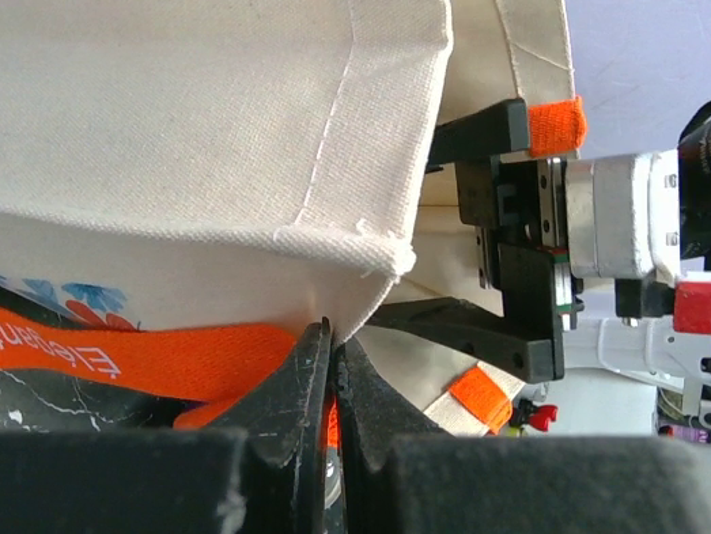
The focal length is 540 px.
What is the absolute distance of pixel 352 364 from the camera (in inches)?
4.31

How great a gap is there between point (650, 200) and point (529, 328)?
0.306 ft

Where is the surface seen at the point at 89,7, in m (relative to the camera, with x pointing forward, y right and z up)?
(0.173, -0.088, 0.086)

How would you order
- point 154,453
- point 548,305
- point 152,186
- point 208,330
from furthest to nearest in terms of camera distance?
point 548,305 → point 208,330 → point 152,186 → point 154,453

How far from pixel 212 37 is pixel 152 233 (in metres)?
0.07

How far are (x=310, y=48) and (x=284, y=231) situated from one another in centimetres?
6.0

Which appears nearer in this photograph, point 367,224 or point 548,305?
point 367,224

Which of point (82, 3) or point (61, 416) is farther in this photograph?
point (61, 416)

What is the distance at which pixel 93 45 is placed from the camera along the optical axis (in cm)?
17.2

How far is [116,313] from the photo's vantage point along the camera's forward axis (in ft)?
0.58

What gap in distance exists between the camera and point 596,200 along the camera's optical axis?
186mm

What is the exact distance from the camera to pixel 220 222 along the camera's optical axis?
121mm

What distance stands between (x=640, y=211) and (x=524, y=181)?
9.0cm

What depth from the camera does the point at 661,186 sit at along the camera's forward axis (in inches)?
6.96

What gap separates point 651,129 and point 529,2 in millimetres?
601

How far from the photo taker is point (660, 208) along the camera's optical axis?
0.18 m

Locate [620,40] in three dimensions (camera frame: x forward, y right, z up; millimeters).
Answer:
(685, 338, 289)

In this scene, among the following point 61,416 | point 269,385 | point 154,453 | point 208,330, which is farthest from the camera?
point 61,416

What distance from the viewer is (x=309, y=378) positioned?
101mm

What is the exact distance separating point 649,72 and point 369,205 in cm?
73.2

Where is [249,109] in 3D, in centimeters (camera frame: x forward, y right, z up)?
(13.8, -2.8, 4.1)

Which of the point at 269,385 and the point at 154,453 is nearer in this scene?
the point at 154,453

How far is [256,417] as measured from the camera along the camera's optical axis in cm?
8.2
